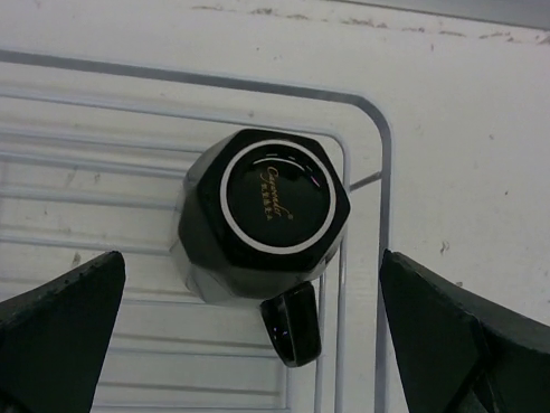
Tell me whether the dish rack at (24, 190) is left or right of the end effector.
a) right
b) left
b

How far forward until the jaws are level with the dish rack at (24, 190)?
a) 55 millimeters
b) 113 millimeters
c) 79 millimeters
b

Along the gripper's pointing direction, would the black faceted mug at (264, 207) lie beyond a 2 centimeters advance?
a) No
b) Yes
b

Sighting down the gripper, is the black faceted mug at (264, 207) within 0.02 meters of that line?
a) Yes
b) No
a

